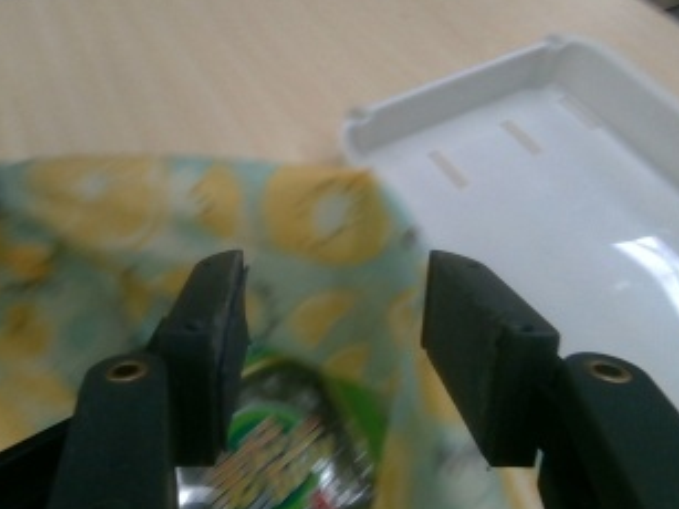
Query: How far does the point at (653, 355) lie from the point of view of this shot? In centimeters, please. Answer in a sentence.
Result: The estimated depth of the point at (653, 355) from the camera is 27.2 centimeters.
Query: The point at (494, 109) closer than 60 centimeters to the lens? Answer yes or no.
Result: yes
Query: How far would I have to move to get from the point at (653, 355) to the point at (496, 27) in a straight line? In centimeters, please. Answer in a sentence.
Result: The distance from the point at (653, 355) to the point at (496, 27) is 28.3 centimeters.
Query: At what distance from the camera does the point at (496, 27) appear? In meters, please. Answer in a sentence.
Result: The point at (496, 27) is at a depth of 0.413 meters.
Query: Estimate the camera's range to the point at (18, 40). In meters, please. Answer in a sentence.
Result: The point at (18, 40) appears at a camera distance of 0.356 meters.
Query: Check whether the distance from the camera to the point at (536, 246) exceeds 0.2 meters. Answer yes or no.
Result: yes
